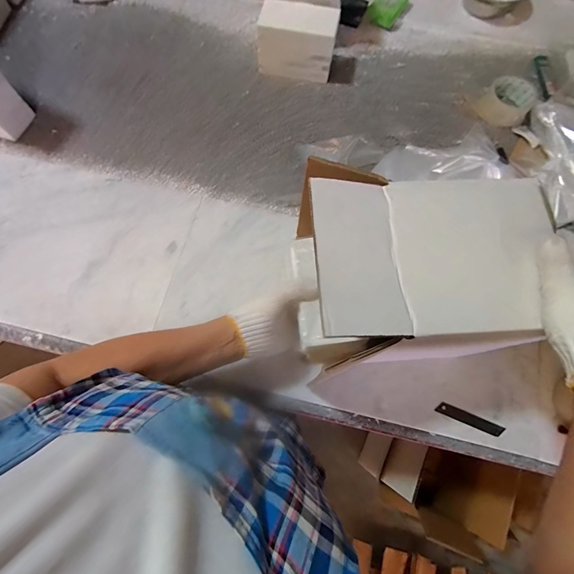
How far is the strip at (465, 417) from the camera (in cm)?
47.3
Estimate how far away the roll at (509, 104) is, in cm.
65.4
